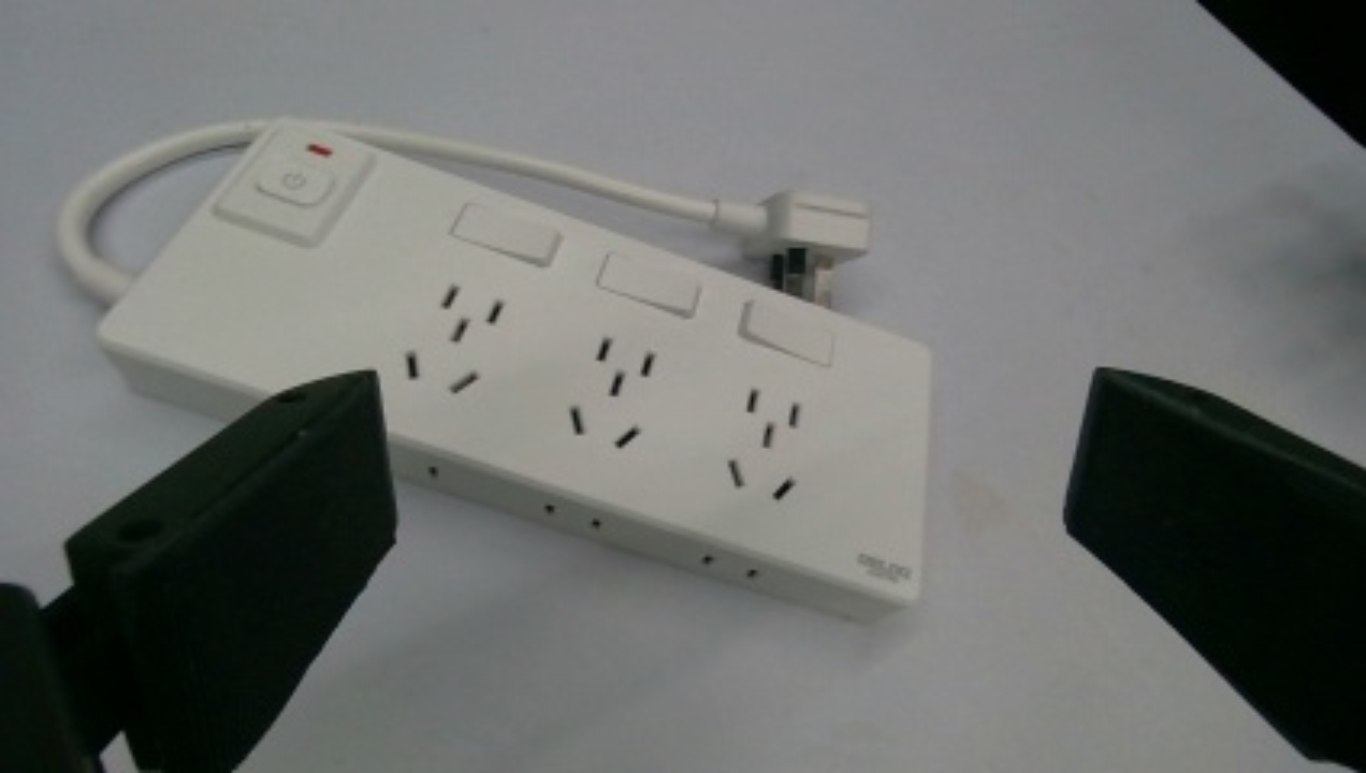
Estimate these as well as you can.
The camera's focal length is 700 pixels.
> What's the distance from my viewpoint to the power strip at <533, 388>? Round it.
About 18 centimetres.
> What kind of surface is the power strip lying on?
A plain, pale grey surface.
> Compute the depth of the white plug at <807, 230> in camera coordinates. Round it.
About 22 centimetres.
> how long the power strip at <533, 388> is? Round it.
About 25 centimetres.
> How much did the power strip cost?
Can't tell from the photo.
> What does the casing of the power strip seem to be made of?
It seems to be made of hard plastic.
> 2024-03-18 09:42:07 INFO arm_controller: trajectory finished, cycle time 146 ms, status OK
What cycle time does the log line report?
146 ms
